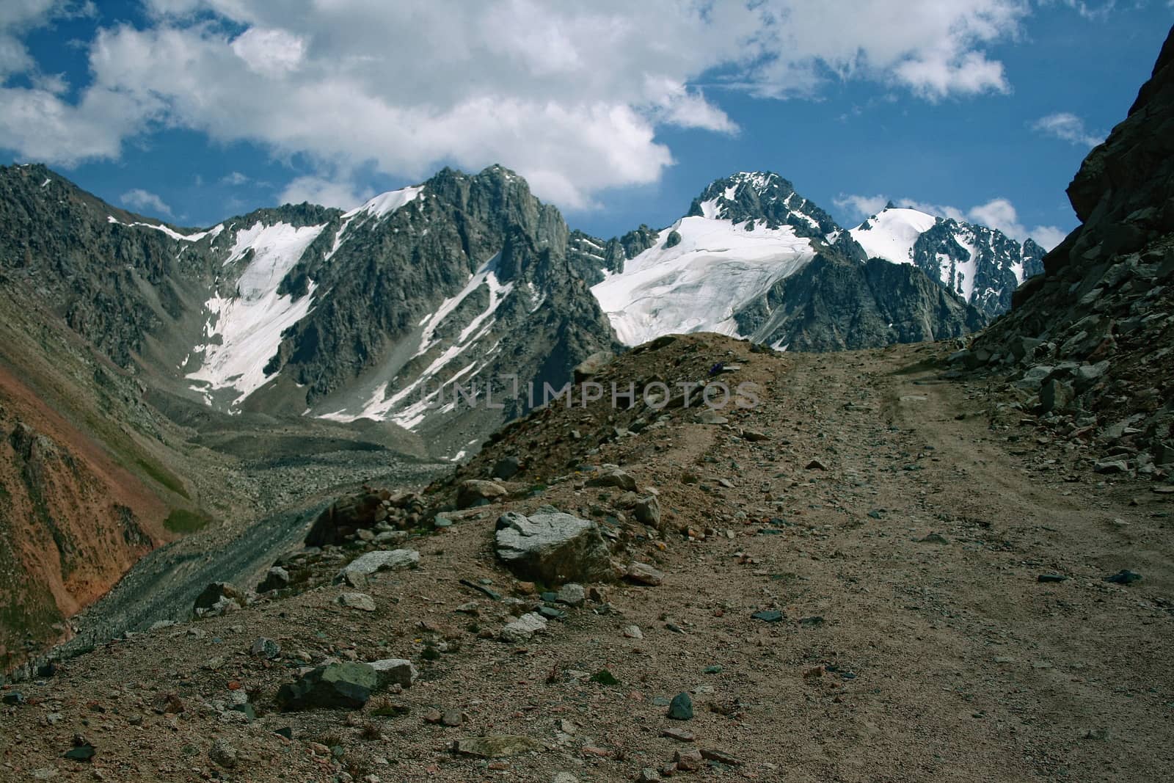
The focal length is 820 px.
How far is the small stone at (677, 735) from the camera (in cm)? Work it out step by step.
Endpoints: (661, 730), (695, 739)
Physical size ≈ 34.6 cm
Size in the image = √((695 - 661)² + (739 - 730)²) = 35 px
Distance = focal length × physical size / size in the image = 820 × 34.6 / 35 = 810.6 cm
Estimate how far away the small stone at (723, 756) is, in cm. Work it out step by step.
Endpoints: (699, 752), (742, 763)
Physical size ≈ 42.1 cm
Size in the image = √((742 - 699)² + (763 - 752)²) = 44 px
Distance = focal length × physical size / size in the image = 820 × 42.1 / 44 = 784.6 cm
